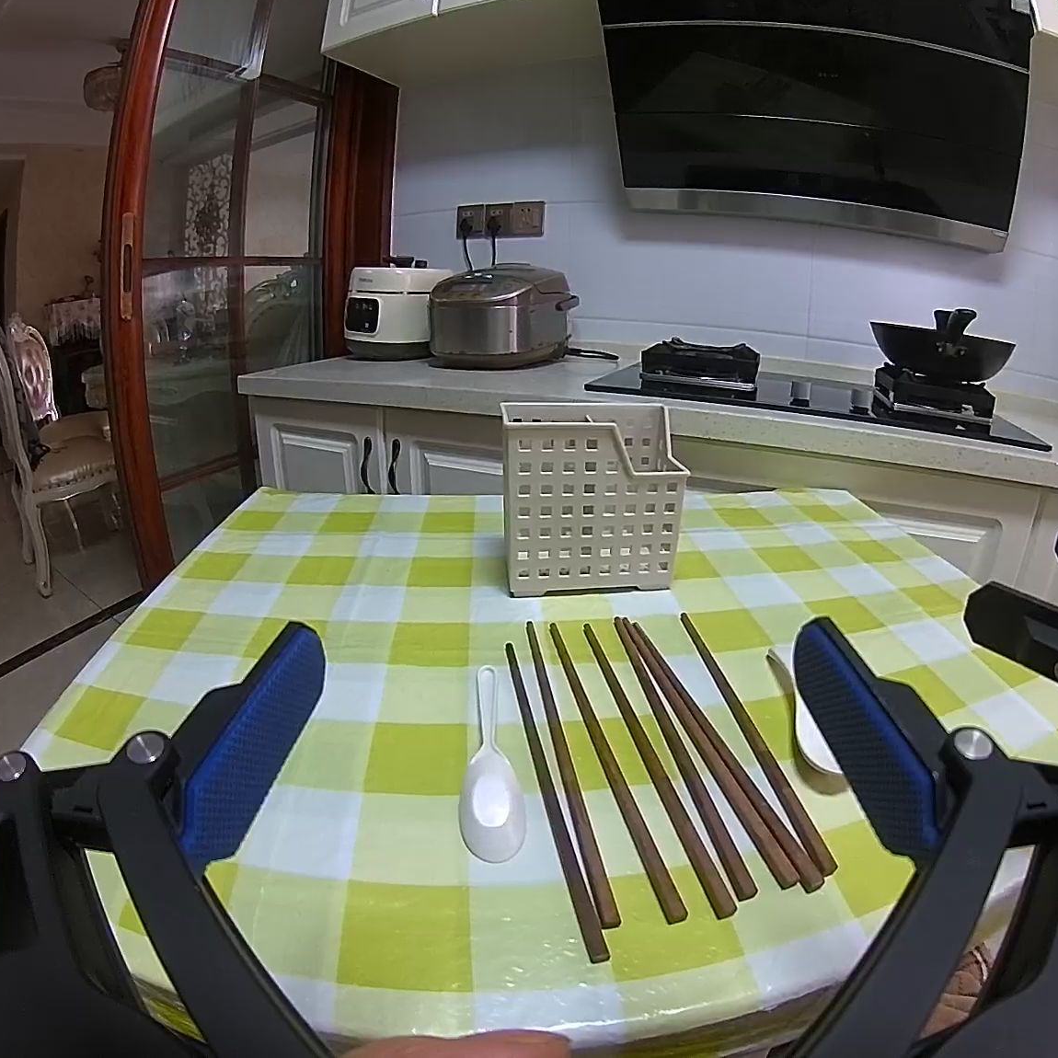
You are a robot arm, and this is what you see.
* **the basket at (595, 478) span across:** 144 mm
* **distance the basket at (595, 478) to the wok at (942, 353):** 740 mm
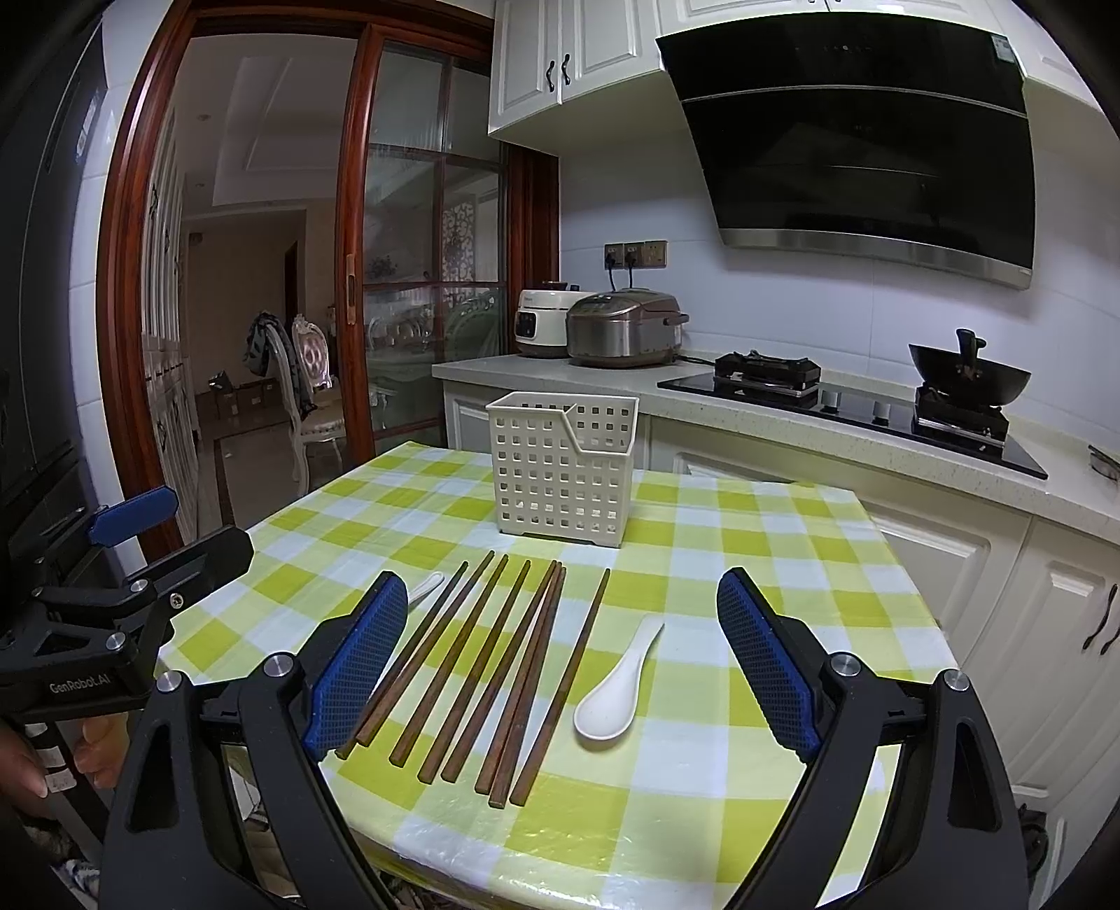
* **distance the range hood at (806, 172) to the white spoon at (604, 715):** 1144 mm
